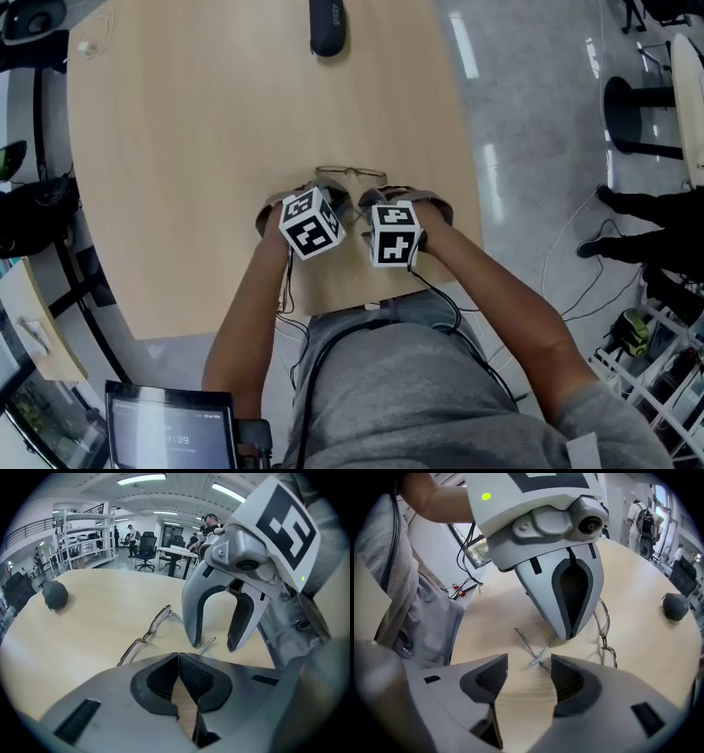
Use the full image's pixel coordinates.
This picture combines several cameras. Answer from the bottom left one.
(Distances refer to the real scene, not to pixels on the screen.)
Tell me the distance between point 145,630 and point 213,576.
Estimated: 13.0 cm.
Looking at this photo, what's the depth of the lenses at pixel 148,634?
Its depth is about 12.3 cm.
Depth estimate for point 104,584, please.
I'd estimate 19.5 cm.
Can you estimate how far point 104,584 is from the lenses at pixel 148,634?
The distance is about 22.2 cm.
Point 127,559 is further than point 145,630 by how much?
It's 271.5 cm deeper.
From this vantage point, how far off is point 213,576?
Roughly 9.5 cm.
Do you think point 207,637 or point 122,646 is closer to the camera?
Going with point 122,646.
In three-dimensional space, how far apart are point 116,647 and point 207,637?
About 15.7 cm, straight-line.
